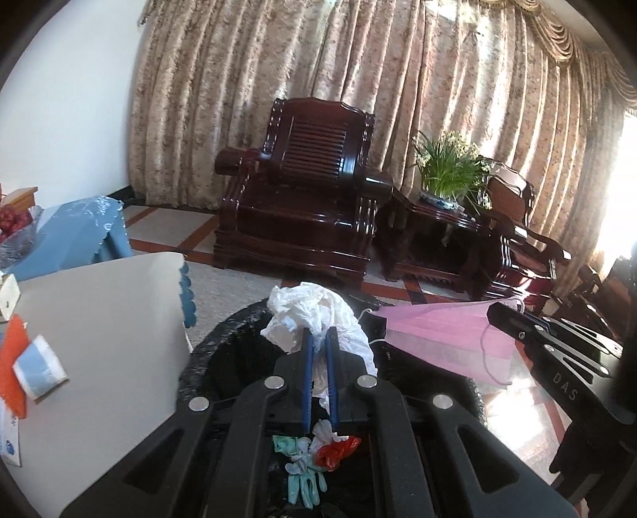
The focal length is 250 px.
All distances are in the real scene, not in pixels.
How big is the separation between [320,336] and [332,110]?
5.527ft

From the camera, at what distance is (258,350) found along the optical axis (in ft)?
0.990

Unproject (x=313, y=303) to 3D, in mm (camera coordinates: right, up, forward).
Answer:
(-3, -16, 123)

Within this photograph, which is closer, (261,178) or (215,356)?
(215,356)

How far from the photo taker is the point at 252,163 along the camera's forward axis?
1083 mm

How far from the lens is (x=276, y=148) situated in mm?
1464

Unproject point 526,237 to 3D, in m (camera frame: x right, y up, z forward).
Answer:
(1.268, 0.207, 1.084)

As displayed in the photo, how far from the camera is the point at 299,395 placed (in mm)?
75

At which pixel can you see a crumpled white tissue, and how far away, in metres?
(314, 314), 0.119 metres

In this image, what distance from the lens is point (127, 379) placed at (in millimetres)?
195

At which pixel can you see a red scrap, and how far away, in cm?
[337, 452], 33.5 cm

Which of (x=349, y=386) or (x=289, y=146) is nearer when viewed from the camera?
(x=349, y=386)

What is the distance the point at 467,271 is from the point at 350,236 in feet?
2.910

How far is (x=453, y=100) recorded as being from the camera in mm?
1322

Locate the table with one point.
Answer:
[99, 318]

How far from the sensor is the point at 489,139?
1419mm

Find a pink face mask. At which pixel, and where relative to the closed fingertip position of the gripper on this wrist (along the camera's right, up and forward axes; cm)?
[445, 334], offset (9.3, -1.2, 2.7)

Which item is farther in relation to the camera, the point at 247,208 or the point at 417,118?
the point at 417,118

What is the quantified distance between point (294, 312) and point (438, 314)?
116 millimetres

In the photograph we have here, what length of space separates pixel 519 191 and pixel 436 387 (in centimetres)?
219.2

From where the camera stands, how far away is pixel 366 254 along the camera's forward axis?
1163 mm
